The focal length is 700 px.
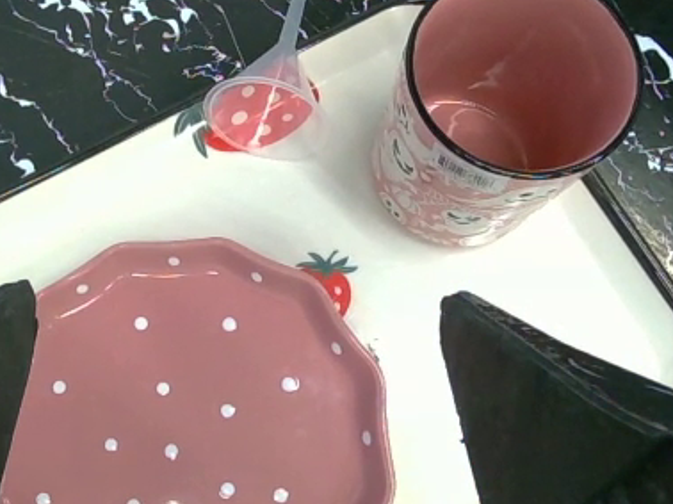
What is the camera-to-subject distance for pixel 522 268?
36.4cm

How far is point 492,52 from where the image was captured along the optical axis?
313 millimetres

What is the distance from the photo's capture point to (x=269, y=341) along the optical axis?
1.116 ft

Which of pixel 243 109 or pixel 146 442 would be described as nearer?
pixel 146 442

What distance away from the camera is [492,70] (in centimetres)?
32.8

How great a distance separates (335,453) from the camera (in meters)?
0.331

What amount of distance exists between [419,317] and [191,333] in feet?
0.373

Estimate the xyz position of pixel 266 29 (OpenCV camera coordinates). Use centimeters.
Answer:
(-4.1, -12.8, 39.1)

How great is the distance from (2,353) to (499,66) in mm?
265

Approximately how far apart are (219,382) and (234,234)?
7.6 centimetres

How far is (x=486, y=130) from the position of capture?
36.7 cm

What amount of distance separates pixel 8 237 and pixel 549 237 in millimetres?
280

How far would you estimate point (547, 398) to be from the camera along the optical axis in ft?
0.345

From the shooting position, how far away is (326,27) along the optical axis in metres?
0.393

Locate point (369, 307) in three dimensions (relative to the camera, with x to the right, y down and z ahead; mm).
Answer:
(16, 27, 357)

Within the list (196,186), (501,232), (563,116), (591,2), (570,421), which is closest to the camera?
(570,421)

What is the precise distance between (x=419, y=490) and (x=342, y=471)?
0.038m

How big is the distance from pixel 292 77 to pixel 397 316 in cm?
13.6

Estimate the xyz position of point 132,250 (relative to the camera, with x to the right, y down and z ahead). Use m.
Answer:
(-0.100, -0.001, 0.333)

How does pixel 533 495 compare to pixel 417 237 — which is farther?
pixel 417 237

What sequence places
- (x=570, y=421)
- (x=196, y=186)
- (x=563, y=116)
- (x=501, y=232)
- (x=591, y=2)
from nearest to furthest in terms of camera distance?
(x=570, y=421) → (x=591, y=2) → (x=563, y=116) → (x=501, y=232) → (x=196, y=186)

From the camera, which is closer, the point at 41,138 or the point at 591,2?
the point at 591,2

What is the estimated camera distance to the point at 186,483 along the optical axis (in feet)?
1.060
